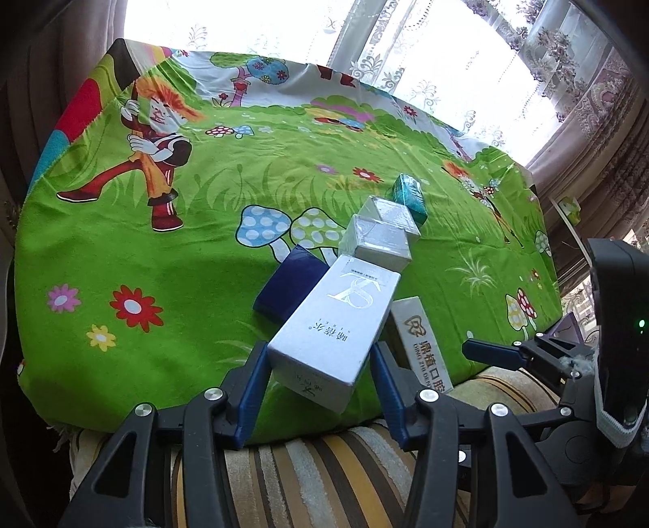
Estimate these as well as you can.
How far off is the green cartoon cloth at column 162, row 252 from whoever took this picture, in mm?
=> around 153 millimeters
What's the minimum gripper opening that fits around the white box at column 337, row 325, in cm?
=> around 4.0 centimeters
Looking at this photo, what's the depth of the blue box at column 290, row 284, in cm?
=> around 14.6 centimeters
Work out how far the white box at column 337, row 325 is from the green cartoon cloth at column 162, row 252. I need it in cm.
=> around 13.2 centimeters
